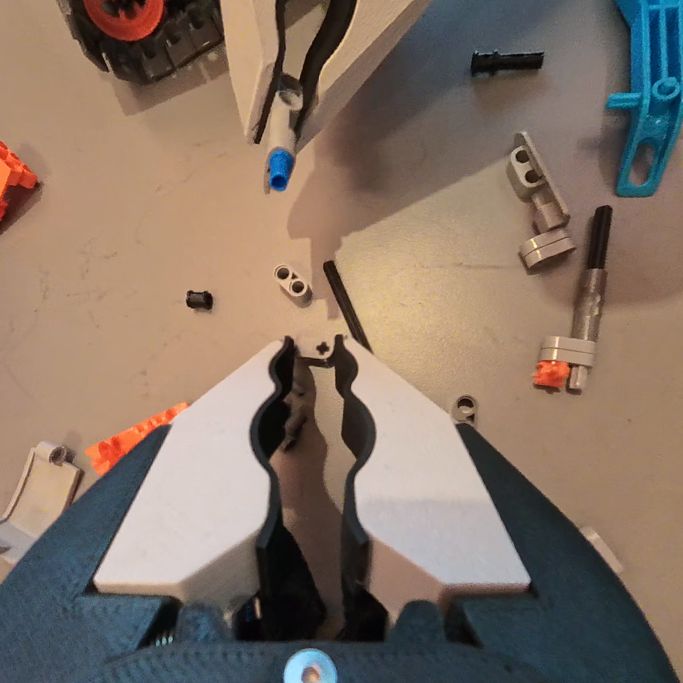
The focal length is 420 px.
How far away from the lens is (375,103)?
17.9cm

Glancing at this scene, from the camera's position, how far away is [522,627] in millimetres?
55

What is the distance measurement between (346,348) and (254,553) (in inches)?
2.73

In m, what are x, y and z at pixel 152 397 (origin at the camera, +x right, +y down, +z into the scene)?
(-0.077, 0.024, 0.162)

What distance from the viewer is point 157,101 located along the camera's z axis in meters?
0.195

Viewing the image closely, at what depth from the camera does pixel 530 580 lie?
62mm

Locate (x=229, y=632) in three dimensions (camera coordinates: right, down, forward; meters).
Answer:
(-0.015, 0.039, 0.051)

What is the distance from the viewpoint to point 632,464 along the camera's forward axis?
0.134 m

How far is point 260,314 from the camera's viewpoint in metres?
0.164

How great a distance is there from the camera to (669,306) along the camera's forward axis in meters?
0.145

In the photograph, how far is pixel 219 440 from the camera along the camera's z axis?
8.6 centimetres

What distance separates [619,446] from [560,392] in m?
0.024

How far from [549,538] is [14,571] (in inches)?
3.34

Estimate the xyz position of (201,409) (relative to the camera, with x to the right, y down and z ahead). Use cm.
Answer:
(-3.4, 1.7, 9.6)

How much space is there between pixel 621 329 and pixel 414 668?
0.134 m

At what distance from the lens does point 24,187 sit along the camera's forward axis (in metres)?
0.195
